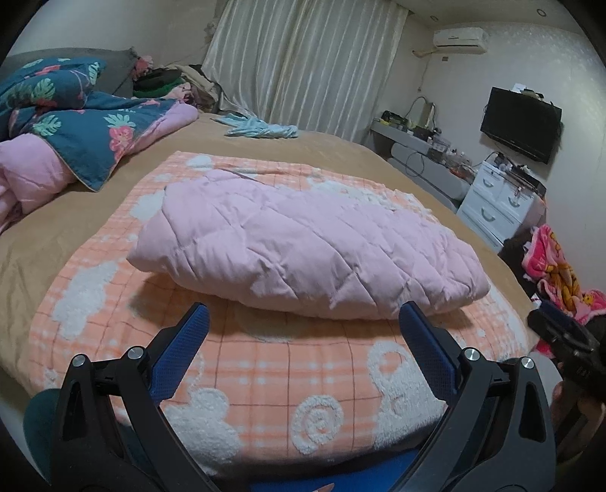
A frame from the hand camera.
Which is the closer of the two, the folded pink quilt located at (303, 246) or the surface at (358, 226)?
folded pink quilt located at (303, 246)
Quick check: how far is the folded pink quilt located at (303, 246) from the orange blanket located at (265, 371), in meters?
0.156
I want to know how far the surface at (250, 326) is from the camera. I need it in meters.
0.278
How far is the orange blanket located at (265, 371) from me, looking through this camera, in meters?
0.237
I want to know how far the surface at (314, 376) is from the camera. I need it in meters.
0.246
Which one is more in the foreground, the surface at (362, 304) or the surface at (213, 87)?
surface at (362, 304)
